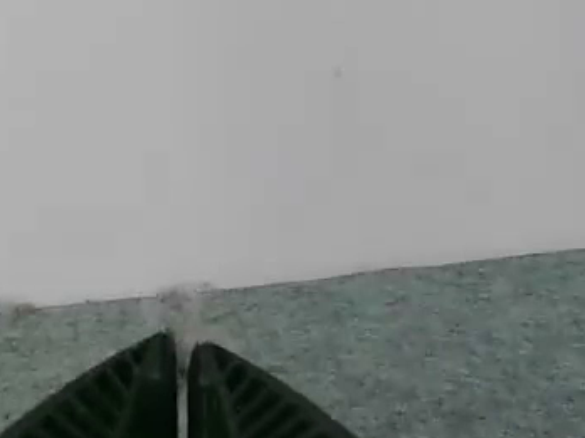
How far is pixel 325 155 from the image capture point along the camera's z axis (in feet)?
1.361

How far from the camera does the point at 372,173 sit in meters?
0.421

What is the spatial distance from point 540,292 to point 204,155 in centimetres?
19.2

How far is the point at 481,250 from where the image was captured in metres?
0.444

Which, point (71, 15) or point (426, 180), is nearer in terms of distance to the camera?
point (71, 15)

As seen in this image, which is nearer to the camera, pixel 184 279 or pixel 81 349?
pixel 81 349

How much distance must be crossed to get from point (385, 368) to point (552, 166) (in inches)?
6.01

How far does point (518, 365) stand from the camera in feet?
1.163

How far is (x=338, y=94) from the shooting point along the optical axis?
40.0 cm

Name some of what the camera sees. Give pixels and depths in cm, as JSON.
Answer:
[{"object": "white wall", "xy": [192, 4], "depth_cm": 37.7}]

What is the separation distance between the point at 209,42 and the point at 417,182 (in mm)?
137

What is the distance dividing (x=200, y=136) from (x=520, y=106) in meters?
0.170

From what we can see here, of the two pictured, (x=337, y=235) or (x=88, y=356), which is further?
(x=337, y=235)

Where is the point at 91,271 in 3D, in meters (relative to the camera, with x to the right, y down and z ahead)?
(-0.119, 0.031, 0.443)

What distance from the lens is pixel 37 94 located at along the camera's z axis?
39.5cm

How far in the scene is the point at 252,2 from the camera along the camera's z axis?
0.378 m

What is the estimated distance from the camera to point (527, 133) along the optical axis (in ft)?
1.360

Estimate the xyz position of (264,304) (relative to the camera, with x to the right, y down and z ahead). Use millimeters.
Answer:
(-15, 47, 416)
